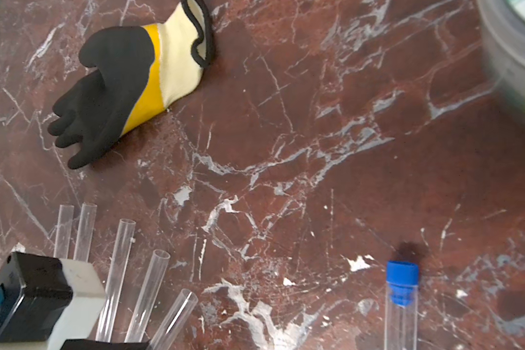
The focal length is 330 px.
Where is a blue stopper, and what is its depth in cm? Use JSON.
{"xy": [402, 274], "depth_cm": 17.5}
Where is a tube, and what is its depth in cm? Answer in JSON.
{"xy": [87, 214], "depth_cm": 37.5}
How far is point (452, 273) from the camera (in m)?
0.173
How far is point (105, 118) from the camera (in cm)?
33.8
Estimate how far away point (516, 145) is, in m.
0.161
